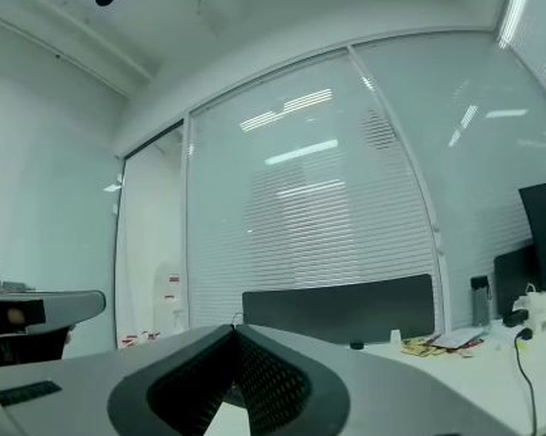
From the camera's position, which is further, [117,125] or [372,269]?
[117,125]

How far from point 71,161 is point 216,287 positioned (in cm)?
166.0

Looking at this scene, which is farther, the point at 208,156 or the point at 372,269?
the point at 208,156

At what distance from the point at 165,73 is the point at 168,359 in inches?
101.49

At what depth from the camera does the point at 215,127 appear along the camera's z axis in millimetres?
1268

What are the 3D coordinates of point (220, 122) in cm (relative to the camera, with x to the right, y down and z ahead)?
(-34.5, -66.7, 126.1)

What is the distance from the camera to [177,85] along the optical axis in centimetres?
153.8

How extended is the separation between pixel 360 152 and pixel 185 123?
1.244 metres

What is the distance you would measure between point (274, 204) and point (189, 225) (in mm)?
546

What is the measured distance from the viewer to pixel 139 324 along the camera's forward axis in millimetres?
1395

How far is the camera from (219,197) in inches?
43.24

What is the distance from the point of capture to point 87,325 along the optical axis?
100.4cm

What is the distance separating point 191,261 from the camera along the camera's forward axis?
3.456ft

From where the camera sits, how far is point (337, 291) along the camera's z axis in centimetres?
74.8

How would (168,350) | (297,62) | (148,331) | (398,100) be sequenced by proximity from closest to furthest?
1. (168,350)
2. (398,100)
3. (297,62)
4. (148,331)

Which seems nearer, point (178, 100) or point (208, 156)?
point (208, 156)

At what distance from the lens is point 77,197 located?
1160mm

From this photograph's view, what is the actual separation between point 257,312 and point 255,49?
182.6cm

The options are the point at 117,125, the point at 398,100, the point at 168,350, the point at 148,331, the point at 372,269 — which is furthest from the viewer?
the point at 117,125

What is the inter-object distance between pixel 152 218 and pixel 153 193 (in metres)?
0.220

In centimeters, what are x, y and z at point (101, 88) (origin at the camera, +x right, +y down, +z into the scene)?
(-190.0, -155.8, 153.1)

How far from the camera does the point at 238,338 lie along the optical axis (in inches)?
3.64

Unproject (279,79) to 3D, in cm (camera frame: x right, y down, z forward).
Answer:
(7.0, -92.7, 118.7)
